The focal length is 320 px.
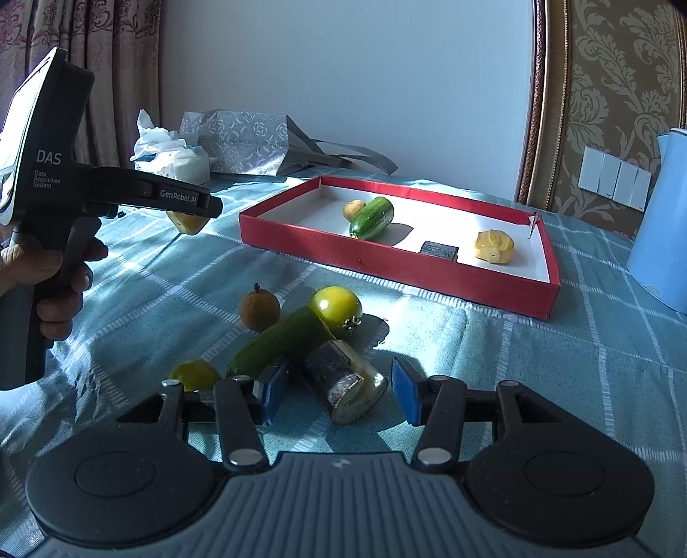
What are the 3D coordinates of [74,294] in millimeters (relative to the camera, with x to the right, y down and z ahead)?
(-168, 6, 152)

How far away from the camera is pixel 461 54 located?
21.34 inches

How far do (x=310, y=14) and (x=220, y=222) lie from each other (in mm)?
691

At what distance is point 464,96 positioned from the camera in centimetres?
59.2

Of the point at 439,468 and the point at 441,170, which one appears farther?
the point at 441,170

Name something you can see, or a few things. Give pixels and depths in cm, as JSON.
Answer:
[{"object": "yellow-green tomato", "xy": [336, 305], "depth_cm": 20.5}, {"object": "brown round fruit", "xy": [259, 310], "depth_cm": 21.2}, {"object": "long green cucumber", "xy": [279, 341], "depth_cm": 17.2}]

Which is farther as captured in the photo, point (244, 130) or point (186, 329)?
point (244, 130)

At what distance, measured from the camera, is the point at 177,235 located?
0.357 meters

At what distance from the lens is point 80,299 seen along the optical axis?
6.23 inches

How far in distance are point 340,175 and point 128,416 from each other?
0.589 metres

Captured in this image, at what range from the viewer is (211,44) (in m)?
0.789

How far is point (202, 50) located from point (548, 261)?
1.168m

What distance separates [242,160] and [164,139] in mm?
160

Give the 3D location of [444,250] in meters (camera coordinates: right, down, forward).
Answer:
(0.086, -0.029, 0.255)

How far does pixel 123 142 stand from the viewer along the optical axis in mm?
867

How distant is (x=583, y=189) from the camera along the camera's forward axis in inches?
19.51

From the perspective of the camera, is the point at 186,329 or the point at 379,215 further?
the point at 379,215

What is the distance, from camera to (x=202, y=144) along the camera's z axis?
568mm
